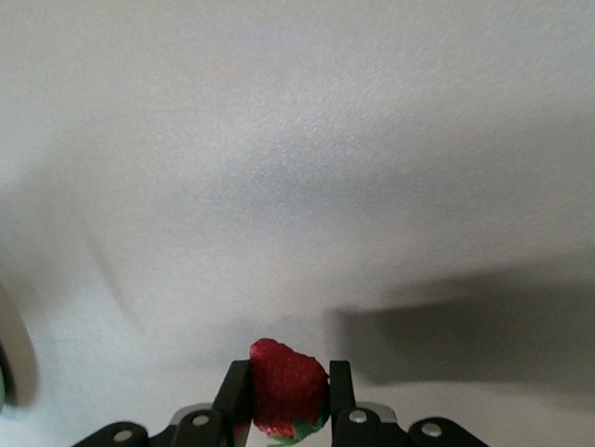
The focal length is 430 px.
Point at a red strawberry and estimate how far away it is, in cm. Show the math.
Position in the image: (290, 382)
Edge pixels: (289, 347), (289, 444)
Size in pixels = 444 − 347 = 97 px
True size ≈ 3.3 cm
Depth = focal length × true size ÷ size in pixels = 430 × 3.3 ÷ 97 = 14.6 cm
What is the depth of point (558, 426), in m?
0.15
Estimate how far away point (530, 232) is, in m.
0.13
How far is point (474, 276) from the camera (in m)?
0.15
